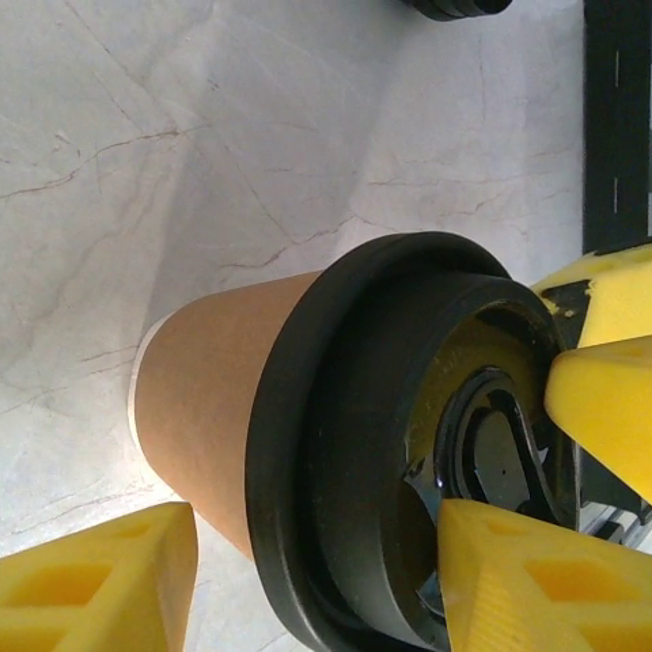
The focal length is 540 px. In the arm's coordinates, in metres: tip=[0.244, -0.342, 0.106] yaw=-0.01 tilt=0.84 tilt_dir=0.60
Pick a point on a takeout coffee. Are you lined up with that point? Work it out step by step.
Takeout coffee: at (235, 394)
Going straight down, the gripper lands at: (313, 529)
Gap right in the image ≈ -0.001 m
Gap up in the image ≈ 0.021 m
Image right, in the arm's axes = (cos(yaw), sin(yaw)) = (cos(-0.01), sin(-0.01)) = (1.000, -0.010)
Image up, in the arm's axes = (-sin(yaw), cos(yaw)) = (0.010, 1.000)
Move = gap right × image right + gap up × image up = -0.001 × (1.000, -0.010) + 0.021 × (0.010, 1.000) = (-0.001, 0.021) m
Target = tip + move = (0.244, -0.342) + (-0.001, 0.021) = (0.243, -0.321) m
Length of the move = √((-0.001)² + 0.021²) = 0.021 m
Lined up (within 0.02 m)? 0.021 ≥ 0.02, so no
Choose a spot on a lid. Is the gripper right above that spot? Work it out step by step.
Lid: at (425, 448)
Going straight down, the gripper lands at: (313, 529)
Gap right in the image ≈ 0.014 m
Gap up in the image ≈ 0.014 m
Image right, in the arm's axes = (cos(yaw), sin(yaw)) = (cos(-0.01), sin(-0.01)) = (1.000, -0.010)
Image up, in the arm's axes = (-sin(yaw), cos(yaw)) = (0.010, 1.000)
Move = gap right × image right + gap up × image up = 0.014 × (1.000, -0.010) + 0.014 × (0.010, 1.000) = (0.014, 0.014) m
Target = tip + move = (0.244, -0.342) + (0.014, 0.014) = (0.258, -0.328) m
Length of the move = √(0.014² + 0.014²) = 0.01980 m
Lined up (within 0.02 m)? 0.01980 < 0.02, so yes
